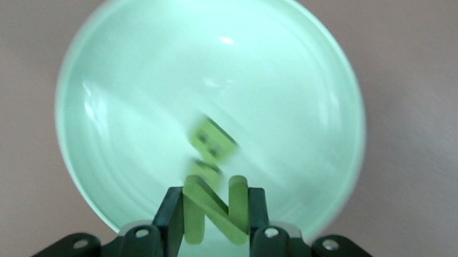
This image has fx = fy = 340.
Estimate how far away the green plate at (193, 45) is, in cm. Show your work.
Actual size ≈ 19.5 cm
Opposite edges: (57, 95), (362, 109)
Size in the image = √((362 − 57)² + (109 − 95)²) = 305 px
Depth = focal length × actual size ÷ size in the image = 340 × 19.5 ÷ 305 = 21.7 cm
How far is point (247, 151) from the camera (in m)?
0.241
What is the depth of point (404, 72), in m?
0.225
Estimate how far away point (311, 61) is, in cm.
21.8
